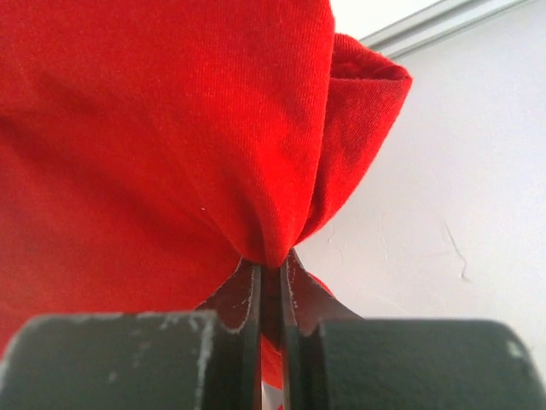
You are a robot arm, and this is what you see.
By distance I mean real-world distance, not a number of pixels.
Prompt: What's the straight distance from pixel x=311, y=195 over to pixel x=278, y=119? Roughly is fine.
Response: ~0.03 m

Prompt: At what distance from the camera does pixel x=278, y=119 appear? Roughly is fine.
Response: ~0.11 m

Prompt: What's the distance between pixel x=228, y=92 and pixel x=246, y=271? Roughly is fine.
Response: ~0.06 m

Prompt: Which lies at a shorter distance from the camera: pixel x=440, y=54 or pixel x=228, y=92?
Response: pixel x=228, y=92

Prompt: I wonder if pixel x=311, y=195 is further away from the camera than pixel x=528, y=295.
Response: no

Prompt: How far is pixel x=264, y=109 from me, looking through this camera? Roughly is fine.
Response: ~0.11 m

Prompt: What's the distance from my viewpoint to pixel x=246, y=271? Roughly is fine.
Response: ~0.11 m

